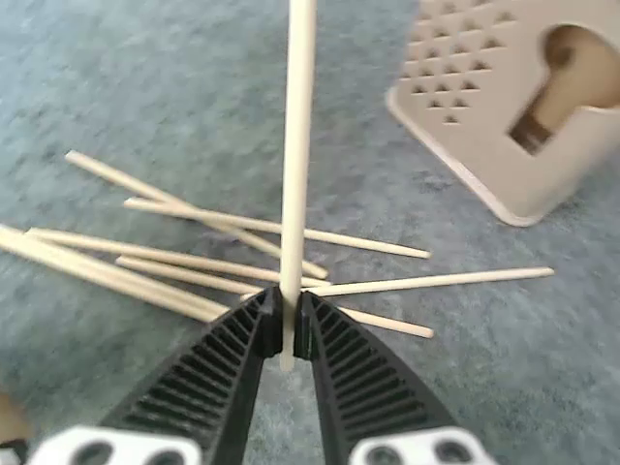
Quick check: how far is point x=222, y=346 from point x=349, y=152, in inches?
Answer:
Estimated: 8.8 inches.
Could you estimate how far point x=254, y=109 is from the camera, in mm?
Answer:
Looks like 325 millimeters.
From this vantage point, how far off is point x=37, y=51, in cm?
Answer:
About 34.7 centimeters.
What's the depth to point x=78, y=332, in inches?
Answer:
It's about 10.1 inches away.
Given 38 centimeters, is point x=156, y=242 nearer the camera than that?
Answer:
Yes.
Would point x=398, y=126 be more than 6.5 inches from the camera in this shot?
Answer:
Yes.
